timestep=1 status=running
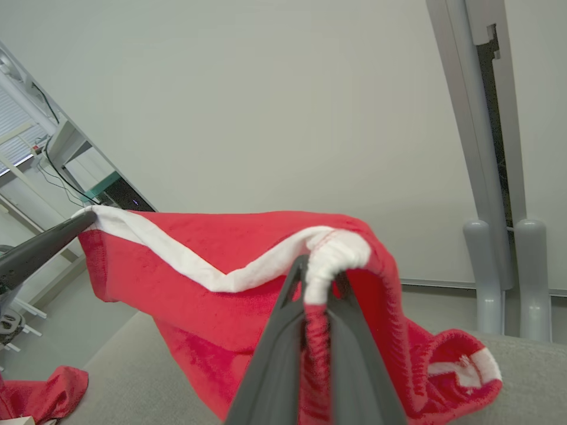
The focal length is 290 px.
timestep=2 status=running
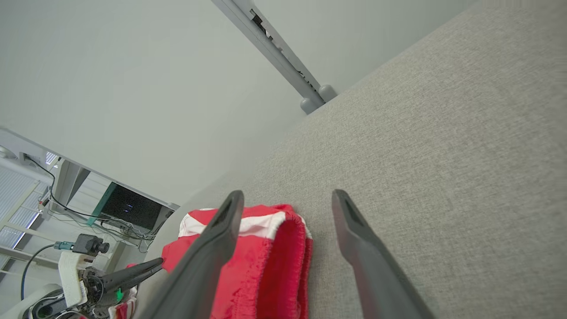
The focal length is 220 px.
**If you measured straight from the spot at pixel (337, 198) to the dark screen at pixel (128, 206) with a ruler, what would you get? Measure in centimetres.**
231.2

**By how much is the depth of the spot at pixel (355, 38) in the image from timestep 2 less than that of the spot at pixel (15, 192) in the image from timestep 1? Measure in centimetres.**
180.5

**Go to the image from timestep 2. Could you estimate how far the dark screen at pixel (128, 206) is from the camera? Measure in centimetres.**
192.0

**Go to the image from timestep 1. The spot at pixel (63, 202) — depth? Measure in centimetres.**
248.4

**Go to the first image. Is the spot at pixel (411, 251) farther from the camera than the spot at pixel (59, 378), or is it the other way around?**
spot at pixel (411, 251)

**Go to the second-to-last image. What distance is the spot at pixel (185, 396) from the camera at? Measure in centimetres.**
27.8

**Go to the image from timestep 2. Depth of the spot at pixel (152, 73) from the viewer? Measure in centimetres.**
62.3

